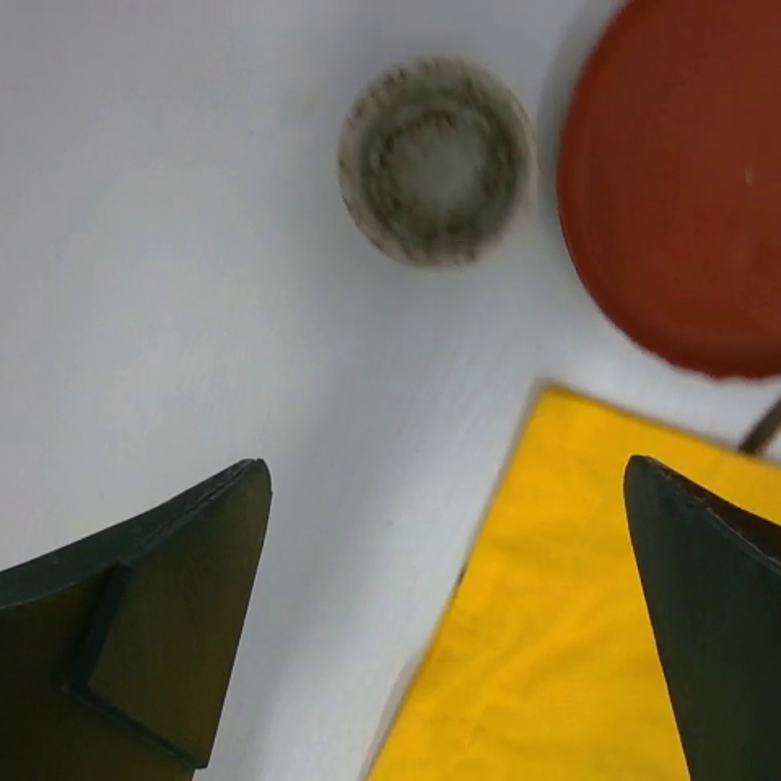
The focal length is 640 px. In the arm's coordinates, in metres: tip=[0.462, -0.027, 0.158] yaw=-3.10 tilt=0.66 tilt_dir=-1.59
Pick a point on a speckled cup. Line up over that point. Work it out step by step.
Speckled cup: at (438, 155)
Where the gripper would land: (435, 370)
Offset right in the image ≈ 0.002 m
Offset up in the image ≈ 0.090 m
Image right, in the arm's axes = (cos(yaw), sin(yaw)) = (cos(-3.10), sin(-3.10)) = (-0.999, -0.042)
Image up, in the arm's axes = (-sin(yaw), cos(yaw)) = (0.042, -0.999)
Move = offset right × image right + offset up × image up = 0.002 × (-0.999, -0.042) + 0.090 × (0.042, -0.999) = (0.002, -0.090) m
New position = tip + move = (0.462, -0.027) + (0.002, -0.090) = (0.464, -0.117) m
Distance to move = √(0.002² + (-0.090)²) = 0.090 m
Lined up before moving (within 0.02 m)? 0.090 ≥ 0.02, so no
